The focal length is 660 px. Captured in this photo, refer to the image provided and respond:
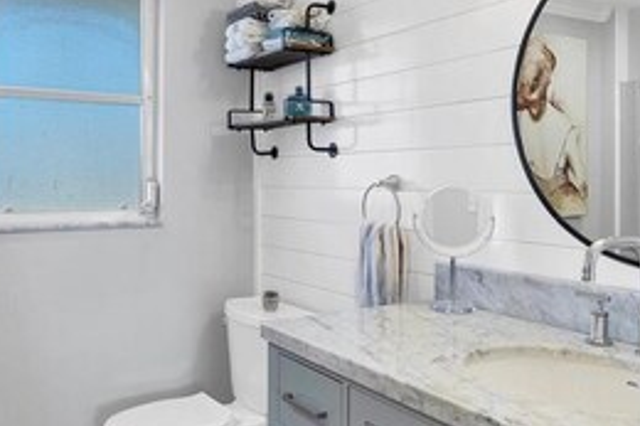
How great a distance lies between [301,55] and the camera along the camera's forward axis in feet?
8.19

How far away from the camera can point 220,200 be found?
287 cm

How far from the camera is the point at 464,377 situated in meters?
1.29

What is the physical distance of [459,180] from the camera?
194 cm

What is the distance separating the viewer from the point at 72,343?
8.37 feet

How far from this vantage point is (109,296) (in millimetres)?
2626

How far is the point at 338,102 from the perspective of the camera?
96.0 inches

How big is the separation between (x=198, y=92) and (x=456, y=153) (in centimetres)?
129

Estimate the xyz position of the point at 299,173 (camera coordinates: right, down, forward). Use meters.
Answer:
(-0.09, -0.17, 2.65)

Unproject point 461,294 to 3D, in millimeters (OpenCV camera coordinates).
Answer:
(398, 224, 1920)

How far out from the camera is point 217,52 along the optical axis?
2830 millimetres

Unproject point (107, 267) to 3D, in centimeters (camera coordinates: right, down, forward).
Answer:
(-85, 21, 262)

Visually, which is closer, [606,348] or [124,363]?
[606,348]

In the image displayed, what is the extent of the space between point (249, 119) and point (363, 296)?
96 centimetres

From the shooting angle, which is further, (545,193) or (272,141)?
(272,141)

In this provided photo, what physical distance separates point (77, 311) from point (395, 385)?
5.55 ft

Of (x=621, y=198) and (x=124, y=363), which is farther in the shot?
(x=124, y=363)

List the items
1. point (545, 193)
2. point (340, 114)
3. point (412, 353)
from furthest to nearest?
point (340, 114) → point (545, 193) → point (412, 353)

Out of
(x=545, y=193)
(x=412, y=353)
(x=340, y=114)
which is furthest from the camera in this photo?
(x=340, y=114)

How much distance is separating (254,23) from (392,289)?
1181 millimetres

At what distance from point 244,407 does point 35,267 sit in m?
0.96

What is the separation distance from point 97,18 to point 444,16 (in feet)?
4.82

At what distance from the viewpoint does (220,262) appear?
113 inches
